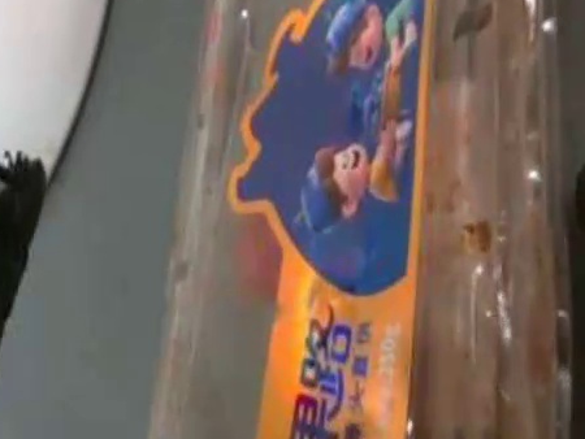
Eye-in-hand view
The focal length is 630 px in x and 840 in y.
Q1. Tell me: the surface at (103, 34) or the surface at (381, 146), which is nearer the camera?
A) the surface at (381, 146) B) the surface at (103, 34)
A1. A) the surface at (381, 146)

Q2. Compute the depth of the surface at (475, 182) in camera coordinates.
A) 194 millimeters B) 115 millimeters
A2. B) 115 millimeters

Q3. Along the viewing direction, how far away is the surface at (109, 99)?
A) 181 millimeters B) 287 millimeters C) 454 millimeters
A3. B) 287 millimeters

